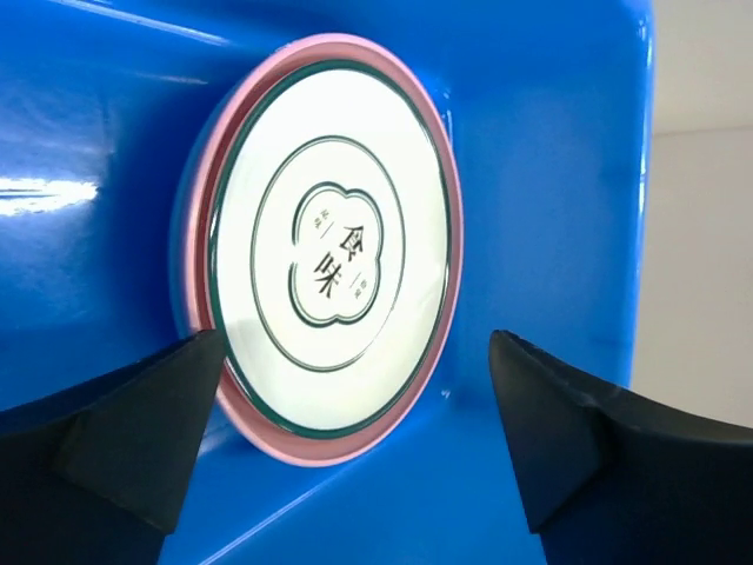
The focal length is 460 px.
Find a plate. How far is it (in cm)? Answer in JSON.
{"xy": [318, 223], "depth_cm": 21.4}
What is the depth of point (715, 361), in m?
0.61
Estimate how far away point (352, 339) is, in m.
0.24
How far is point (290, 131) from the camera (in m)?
0.19
